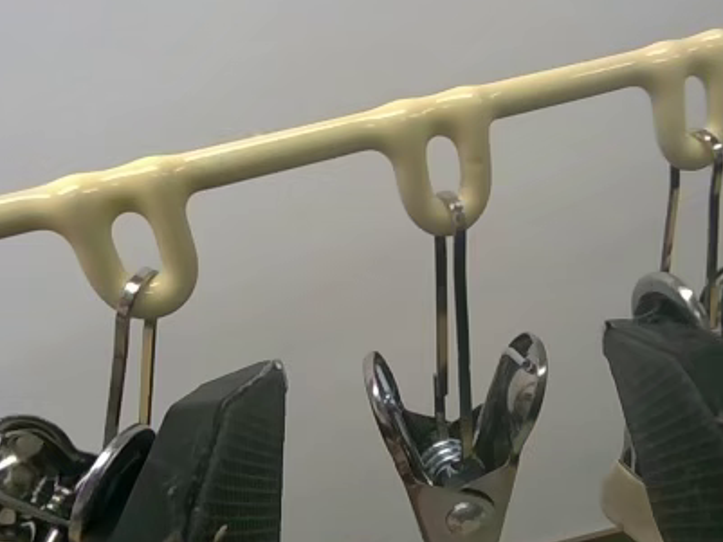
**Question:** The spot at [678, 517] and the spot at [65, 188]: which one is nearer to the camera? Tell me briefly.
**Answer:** The spot at [678, 517] is in front.

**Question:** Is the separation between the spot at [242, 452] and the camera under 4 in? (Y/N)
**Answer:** Y

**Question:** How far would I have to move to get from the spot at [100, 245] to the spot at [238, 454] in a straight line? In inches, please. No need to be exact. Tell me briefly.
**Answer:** Best guess: 2 in.

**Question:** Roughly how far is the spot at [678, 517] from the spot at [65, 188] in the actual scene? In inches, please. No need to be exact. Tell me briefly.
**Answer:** roughly 4 in

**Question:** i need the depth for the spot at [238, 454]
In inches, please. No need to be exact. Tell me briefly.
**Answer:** I'd say 3 in.

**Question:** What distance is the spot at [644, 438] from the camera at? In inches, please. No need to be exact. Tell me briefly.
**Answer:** It's about 4 in away.

